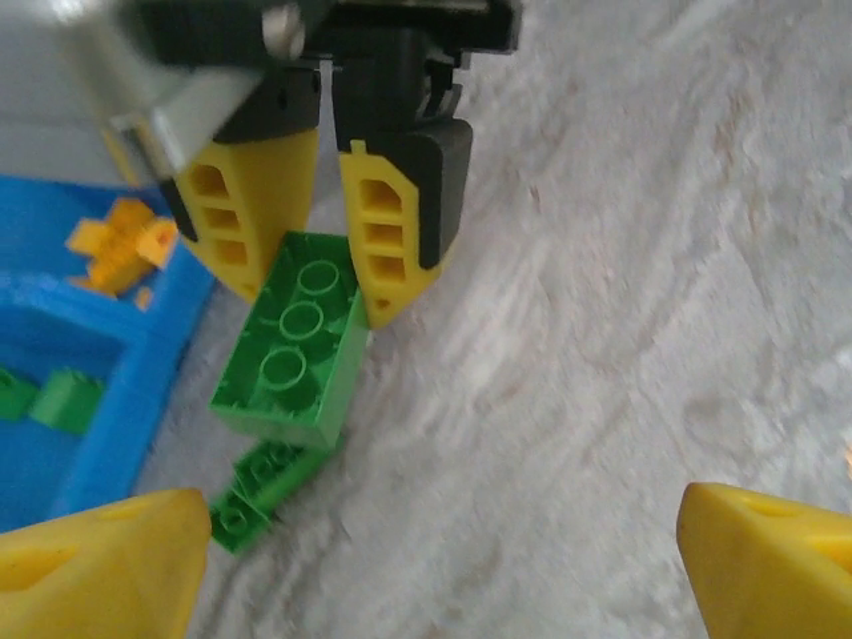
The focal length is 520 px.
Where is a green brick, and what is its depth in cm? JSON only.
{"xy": [285, 389], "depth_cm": 13.9}
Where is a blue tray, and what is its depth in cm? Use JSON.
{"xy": [57, 325], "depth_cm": 35.2}
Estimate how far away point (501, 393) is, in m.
0.310
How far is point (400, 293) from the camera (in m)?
0.151
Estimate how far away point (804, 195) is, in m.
0.296
